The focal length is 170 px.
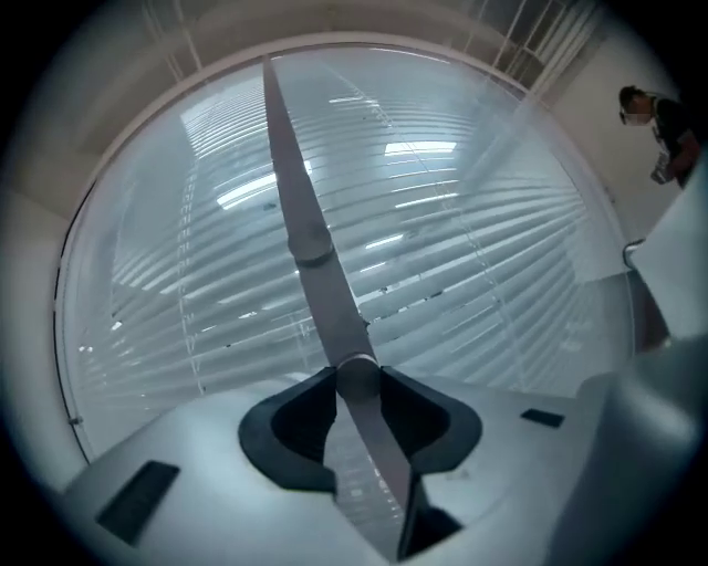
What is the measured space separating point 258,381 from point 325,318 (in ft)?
0.360

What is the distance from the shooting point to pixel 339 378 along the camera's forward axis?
0.094 meters

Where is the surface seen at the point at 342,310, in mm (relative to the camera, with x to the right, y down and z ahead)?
(-8, 18, 106)

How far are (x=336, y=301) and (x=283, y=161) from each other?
5.96 inches

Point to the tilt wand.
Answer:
[312, 255]

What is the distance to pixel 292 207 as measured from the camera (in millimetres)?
129

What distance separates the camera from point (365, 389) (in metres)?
0.093

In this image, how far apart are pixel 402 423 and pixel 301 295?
0.421 ft

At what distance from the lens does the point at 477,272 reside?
0.169m

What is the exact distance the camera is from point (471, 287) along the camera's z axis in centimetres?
16.4

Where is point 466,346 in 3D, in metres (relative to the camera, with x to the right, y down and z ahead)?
(0.115, 0.067, 0.149)

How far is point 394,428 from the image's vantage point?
0.254 ft

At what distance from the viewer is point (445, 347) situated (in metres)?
0.148

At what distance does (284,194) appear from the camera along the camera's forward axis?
0.131m

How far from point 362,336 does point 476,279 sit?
0.153 metres
